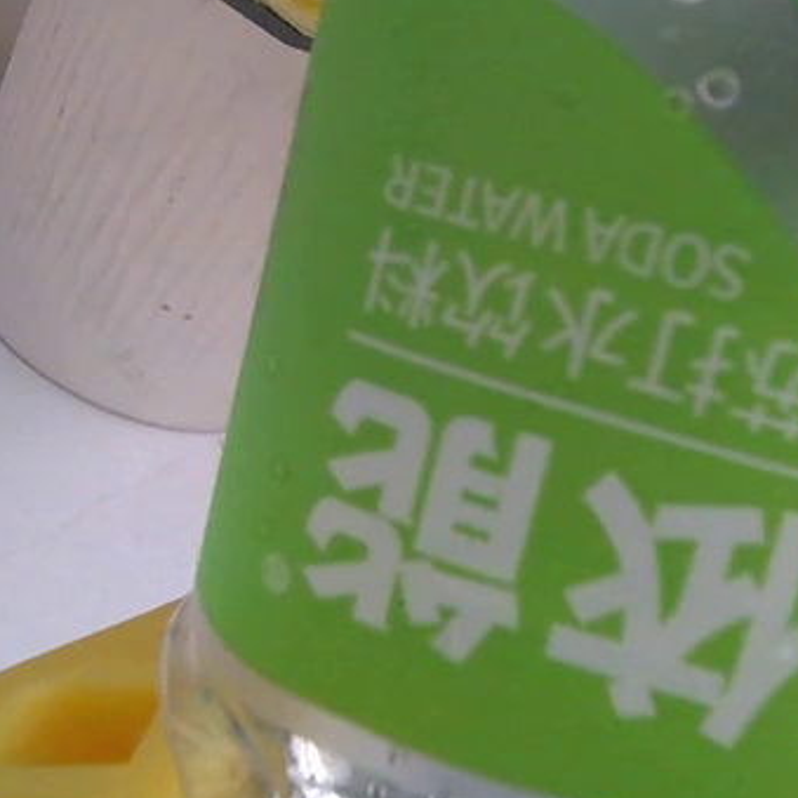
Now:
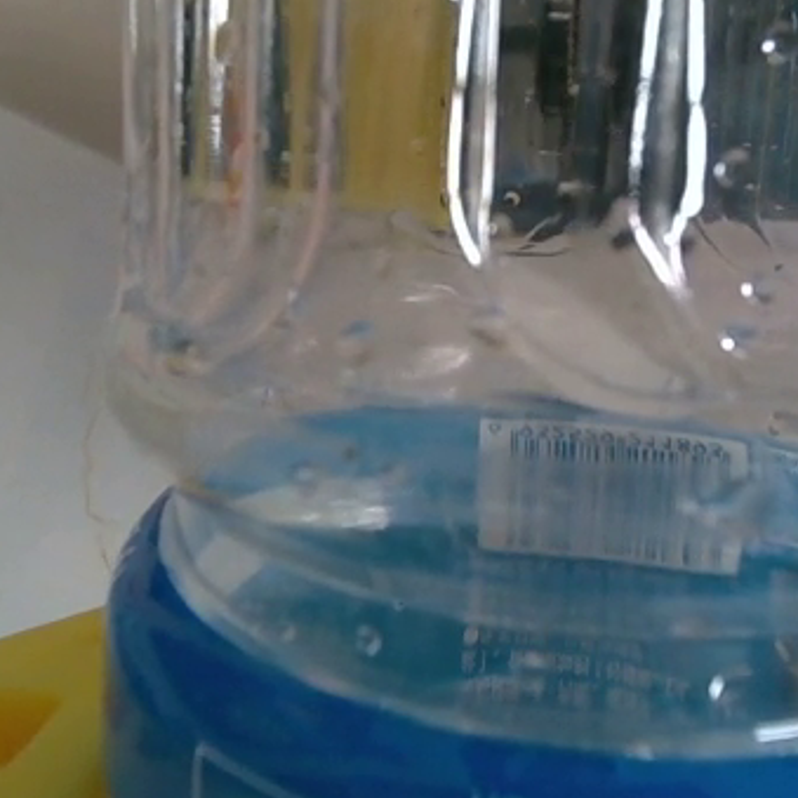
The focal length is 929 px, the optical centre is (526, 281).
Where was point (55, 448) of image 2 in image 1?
out of view
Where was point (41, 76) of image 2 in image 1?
out of view
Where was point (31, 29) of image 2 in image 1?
out of view
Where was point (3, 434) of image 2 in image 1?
out of view
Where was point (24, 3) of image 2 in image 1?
out of view
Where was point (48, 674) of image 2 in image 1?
on the gripper
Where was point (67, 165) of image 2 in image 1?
out of view
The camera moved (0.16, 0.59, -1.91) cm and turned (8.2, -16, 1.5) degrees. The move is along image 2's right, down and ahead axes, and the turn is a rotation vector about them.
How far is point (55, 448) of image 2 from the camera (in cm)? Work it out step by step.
In image 1: out of view, so can't triangulate
Estimated depth ≈ 44.4 cm
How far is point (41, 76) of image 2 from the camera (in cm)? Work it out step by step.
In image 1: out of view, so can't triangulate
Estimated depth ≈ 70.3 cm
